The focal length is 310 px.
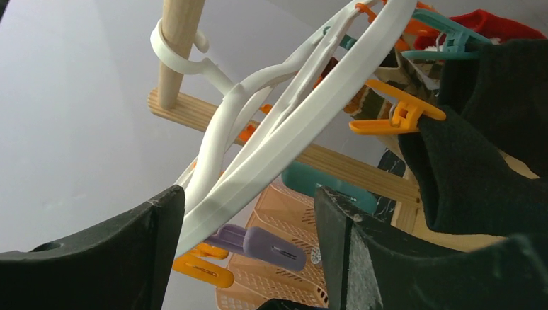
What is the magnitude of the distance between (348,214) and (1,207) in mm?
845

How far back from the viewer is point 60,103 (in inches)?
25.99

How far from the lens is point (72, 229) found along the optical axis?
695 mm

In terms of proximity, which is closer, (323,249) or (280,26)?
(323,249)

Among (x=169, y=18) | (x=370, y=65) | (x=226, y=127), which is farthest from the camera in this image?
(x=226, y=127)

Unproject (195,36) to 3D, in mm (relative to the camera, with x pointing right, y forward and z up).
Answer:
(-71, 271, 106)

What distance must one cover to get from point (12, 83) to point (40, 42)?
107 millimetres

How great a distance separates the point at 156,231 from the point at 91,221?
72.4 centimetres

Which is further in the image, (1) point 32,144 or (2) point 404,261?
(1) point 32,144

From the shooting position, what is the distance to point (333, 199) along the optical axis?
0.118 m

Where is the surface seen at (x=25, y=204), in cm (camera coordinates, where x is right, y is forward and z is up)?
(-56.0, 66.6, -11.3)

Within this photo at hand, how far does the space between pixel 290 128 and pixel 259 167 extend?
0.088 ft

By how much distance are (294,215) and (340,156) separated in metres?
0.289

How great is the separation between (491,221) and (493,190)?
2.2 centimetres

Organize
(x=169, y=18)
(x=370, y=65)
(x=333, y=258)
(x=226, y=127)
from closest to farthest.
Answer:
(x=333, y=258) → (x=370, y=65) → (x=169, y=18) → (x=226, y=127)

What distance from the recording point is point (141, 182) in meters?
0.721

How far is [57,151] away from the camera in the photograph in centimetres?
66.9

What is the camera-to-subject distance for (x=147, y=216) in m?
0.100

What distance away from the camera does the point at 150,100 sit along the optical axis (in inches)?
18.42

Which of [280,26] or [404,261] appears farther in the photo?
[280,26]

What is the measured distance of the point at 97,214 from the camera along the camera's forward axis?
70.5 centimetres

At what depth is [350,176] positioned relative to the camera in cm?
58.7

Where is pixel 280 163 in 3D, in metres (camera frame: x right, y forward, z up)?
(0.003, 0.164, -0.004)
